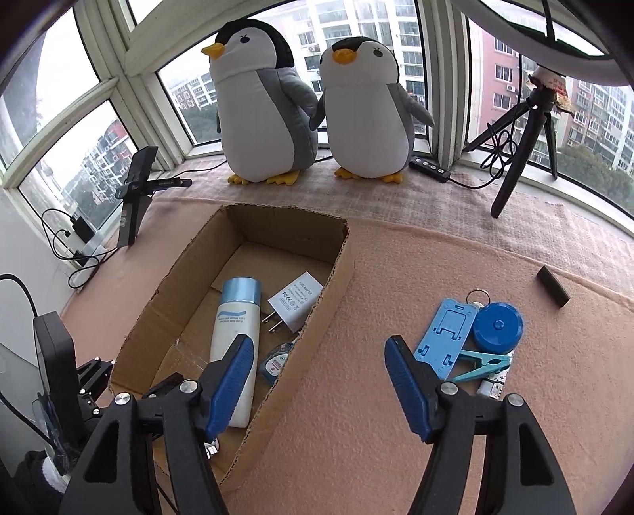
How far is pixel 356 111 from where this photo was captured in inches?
10.05

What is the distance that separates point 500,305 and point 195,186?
22.70 inches

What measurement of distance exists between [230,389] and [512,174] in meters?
0.34

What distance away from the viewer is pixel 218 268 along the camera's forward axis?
0.938 ft

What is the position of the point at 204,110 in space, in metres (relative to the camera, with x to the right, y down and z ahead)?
(-0.295, -0.427, 0.477)

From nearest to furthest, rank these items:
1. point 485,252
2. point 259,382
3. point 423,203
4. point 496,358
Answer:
point 496,358 < point 259,382 < point 485,252 < point 423,203

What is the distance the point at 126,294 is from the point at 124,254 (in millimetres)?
137

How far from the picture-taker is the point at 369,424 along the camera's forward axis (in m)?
0.17

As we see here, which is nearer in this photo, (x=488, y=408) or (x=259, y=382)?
(x=488, y=408)

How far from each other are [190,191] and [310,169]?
0.28m

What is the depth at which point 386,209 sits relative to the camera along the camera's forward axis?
29.9cm

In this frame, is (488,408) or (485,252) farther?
(485,252)

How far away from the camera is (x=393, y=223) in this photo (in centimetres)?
27.8

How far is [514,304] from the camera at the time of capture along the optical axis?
189 millimetres

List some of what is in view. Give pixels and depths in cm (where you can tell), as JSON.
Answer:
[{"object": "small black block", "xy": [553, 285]}, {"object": "open cardboard box", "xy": [341, 277]}, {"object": "small blue dropper bottle", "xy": [275, 361]}, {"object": "teal clip", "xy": [482, 365], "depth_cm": 15.6}, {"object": "white sunscreen bottle", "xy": [235, 319], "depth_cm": 21.1}, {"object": "black stand", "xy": [135, 194], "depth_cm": 38.1}]

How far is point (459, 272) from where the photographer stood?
22.5 centimetres

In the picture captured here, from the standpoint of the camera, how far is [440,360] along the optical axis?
17.2 centimetres

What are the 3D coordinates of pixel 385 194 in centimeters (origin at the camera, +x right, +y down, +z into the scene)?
(9.3, -11.1, 31.6)
